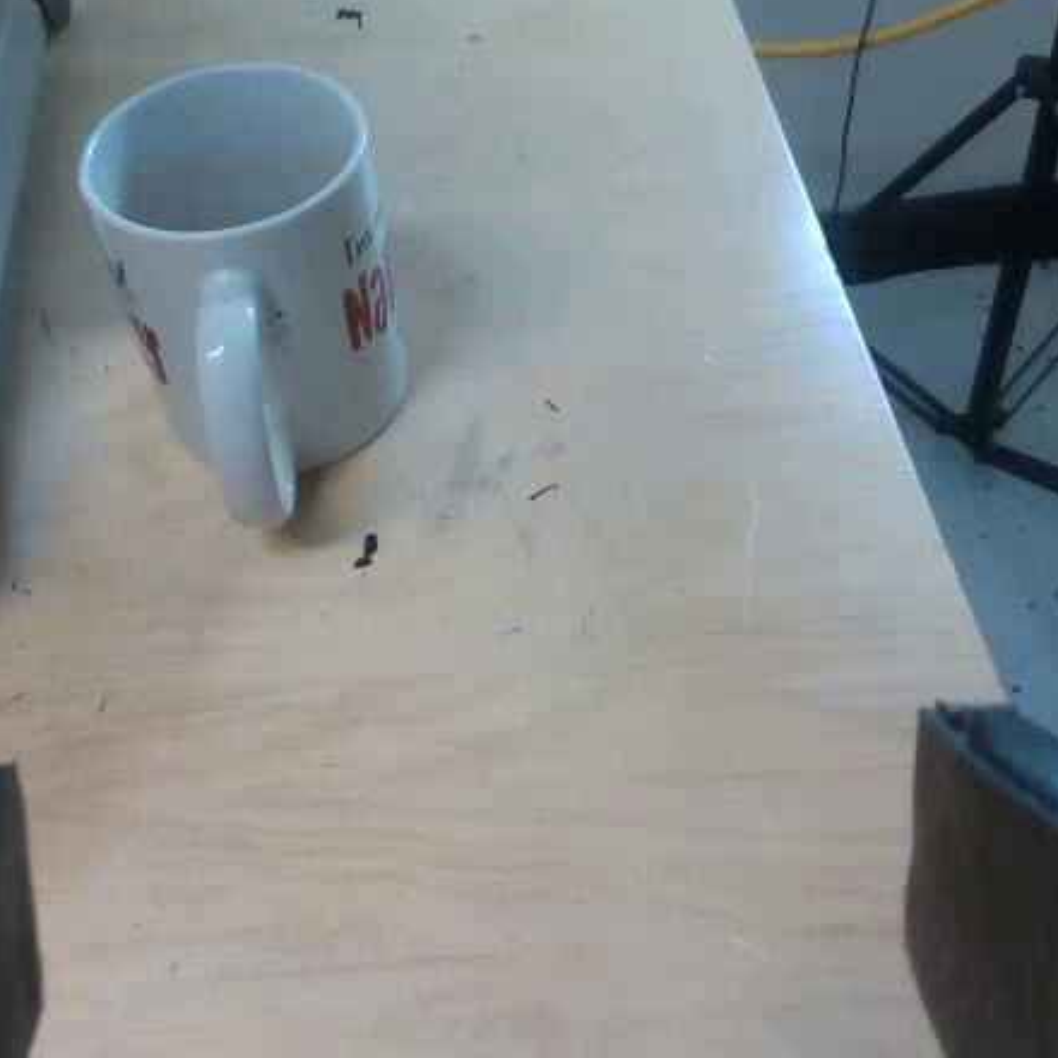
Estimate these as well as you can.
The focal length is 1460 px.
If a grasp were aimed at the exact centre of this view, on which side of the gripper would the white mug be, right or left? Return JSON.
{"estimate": "left"}
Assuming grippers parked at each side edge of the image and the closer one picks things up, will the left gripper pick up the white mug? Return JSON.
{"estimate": "yes"}
